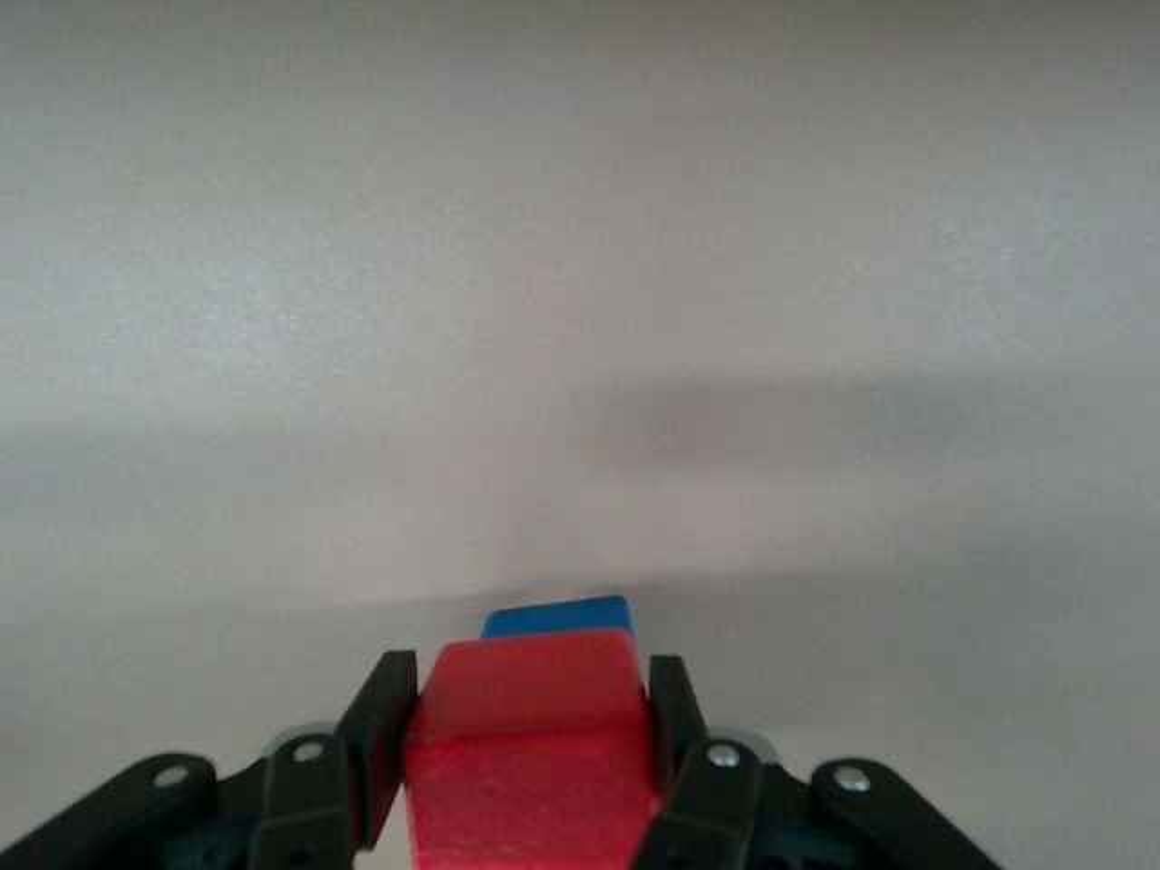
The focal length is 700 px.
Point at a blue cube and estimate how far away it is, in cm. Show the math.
Pixel: (557, 618)
Endpoints: (486, 618), (629, 616)
Apparent size = √((629 − 486)² + (618 − 616)²) = 143 px
Physical size ≈ 4.9 cm
Distance from the camera = focal length × physical size ÷ apparent size = 700 × 4.9 ÷ 143 = 24.0 cm
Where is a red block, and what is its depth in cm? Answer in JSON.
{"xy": [524, 762], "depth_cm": 13.4}
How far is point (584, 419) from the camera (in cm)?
23.6
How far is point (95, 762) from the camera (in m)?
0.252
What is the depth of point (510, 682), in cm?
15.2
